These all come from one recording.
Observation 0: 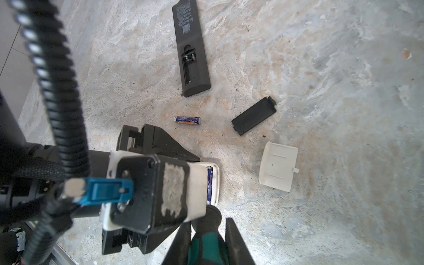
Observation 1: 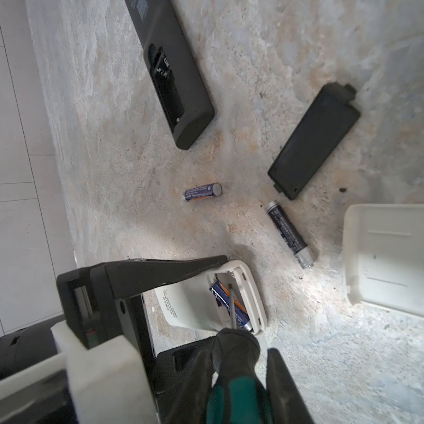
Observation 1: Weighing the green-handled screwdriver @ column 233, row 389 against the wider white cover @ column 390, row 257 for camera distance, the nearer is the green-handled screwdriver.
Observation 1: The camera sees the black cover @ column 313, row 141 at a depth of 0.13 meters.
